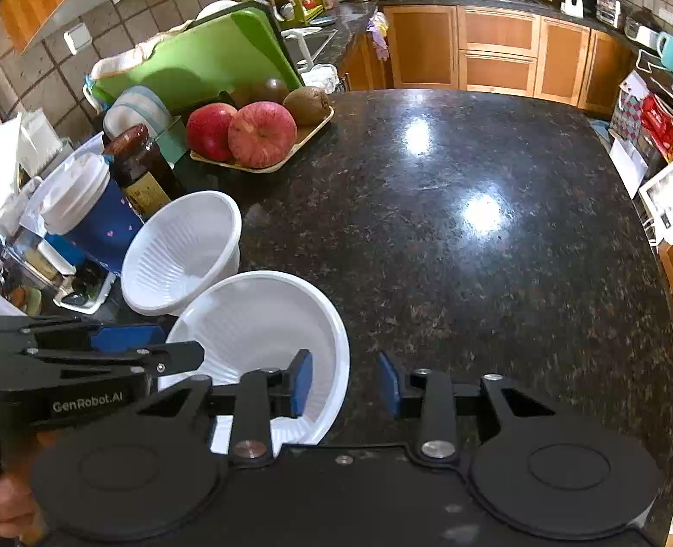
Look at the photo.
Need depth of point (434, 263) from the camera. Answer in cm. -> Its depth is about 25.4cm.
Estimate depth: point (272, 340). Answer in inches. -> The depth is 7.7in.
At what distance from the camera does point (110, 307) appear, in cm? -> Looks like 31.4cm.
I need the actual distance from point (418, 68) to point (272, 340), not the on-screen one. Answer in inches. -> ~94.2in
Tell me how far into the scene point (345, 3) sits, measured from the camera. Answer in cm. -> 155.7cm from the camera.
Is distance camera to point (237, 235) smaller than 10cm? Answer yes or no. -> no
